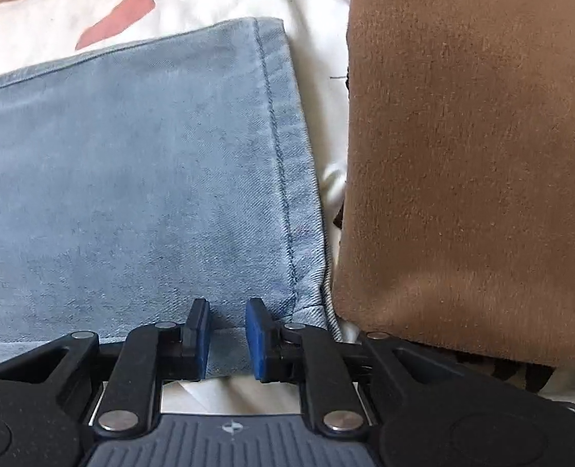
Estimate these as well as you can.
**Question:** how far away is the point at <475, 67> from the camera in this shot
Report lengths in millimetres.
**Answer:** Its depth is about 113 millimetres.

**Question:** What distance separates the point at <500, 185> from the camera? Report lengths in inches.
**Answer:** Roughly 4.6 inches from the viewpoint.

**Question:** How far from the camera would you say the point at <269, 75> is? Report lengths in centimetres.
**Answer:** Its depth is about 20.4 centimetres.

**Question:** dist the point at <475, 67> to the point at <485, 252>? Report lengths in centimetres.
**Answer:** I'd say 6.4 centimetres.

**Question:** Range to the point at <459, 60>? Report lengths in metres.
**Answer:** Looks like 0.114 metres.

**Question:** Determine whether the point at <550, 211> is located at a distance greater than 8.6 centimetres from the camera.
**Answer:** yes

